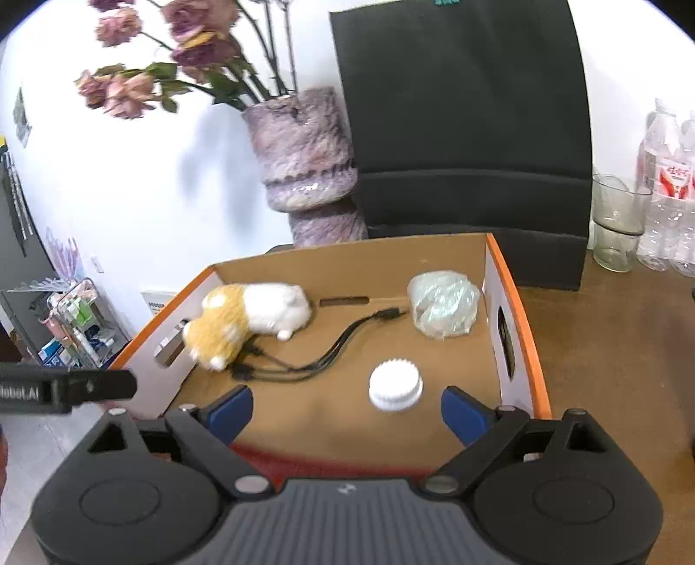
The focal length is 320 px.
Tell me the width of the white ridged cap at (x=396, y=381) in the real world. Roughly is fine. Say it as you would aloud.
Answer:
four centimetres
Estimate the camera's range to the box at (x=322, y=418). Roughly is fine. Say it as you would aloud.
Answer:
twenty-four centimetres
